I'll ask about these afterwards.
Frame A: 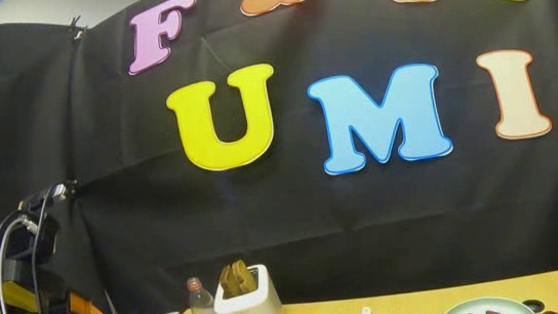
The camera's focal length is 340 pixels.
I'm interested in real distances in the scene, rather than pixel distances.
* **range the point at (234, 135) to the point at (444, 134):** 0.553 metres
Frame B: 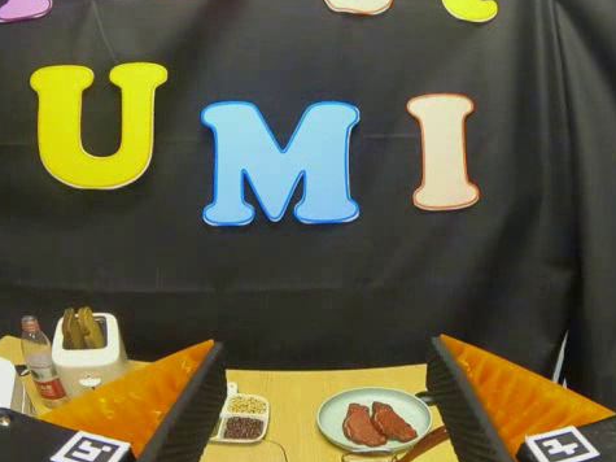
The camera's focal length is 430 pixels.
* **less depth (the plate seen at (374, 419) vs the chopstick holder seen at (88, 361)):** The chopstick holder
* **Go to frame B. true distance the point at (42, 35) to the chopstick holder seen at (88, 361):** 0.775 metres
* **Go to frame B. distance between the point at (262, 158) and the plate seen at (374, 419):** 0.632 metres
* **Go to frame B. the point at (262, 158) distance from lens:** 0.883 metres
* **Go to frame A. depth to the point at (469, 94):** 0.769 metres
